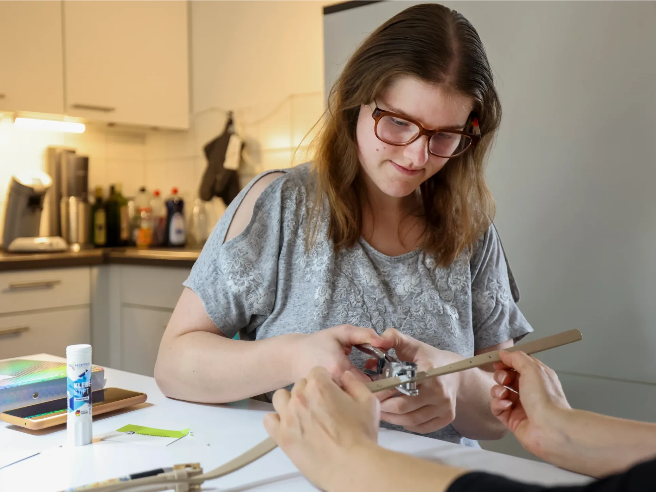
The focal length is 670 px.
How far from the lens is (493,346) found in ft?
4.10

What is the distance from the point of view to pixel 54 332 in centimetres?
254

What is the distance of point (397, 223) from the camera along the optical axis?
4.15ft

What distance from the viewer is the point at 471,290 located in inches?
48.6

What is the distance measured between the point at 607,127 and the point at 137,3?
223 cm

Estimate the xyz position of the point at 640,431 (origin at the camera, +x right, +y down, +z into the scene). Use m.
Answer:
(0.34, 0.20, 0.72)

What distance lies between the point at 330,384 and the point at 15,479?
37cm

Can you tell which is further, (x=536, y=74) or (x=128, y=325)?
(x=128, y=325)

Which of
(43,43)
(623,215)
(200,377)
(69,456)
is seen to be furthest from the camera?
(43,43)

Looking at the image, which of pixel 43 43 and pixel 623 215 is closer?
pixel 623 215

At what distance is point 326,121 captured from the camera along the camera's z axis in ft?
4.02

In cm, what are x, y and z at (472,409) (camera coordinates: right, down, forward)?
(23, 26, 105)

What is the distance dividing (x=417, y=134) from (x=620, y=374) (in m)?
0.92

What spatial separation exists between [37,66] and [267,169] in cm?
102

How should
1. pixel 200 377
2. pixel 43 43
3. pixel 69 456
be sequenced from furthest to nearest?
pixel 43 43 → pixel 200 377 → pixel 69 456

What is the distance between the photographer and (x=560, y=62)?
5.47ft

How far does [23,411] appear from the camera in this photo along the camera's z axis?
92 centimetres

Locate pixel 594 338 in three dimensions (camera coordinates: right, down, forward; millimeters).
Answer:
(659, 228, 1641)

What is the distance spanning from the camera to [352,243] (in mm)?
1178

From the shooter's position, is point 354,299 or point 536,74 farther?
point 536,74

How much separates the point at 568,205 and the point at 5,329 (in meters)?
1.92

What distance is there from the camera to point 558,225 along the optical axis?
169 cm

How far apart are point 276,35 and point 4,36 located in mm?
1067
